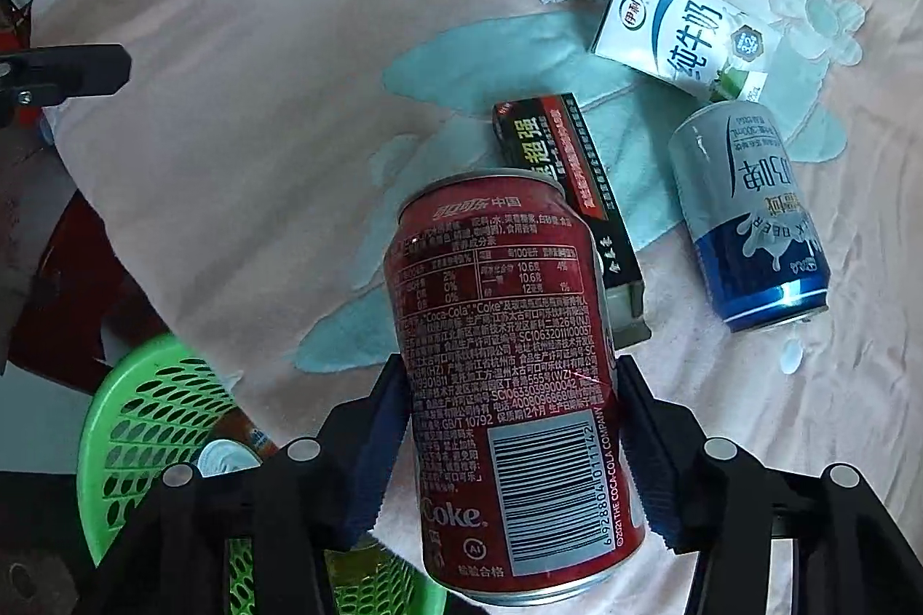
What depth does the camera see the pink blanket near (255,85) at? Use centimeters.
22 centimeters.
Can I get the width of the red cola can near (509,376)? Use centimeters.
5 centimeters.
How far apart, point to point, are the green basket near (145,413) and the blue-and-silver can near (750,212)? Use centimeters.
41 centimeters.
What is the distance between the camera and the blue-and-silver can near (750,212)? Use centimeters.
18 centimeters.
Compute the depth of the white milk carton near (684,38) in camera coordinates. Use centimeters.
22 centimeters.
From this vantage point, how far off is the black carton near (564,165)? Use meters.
0.21 meters.
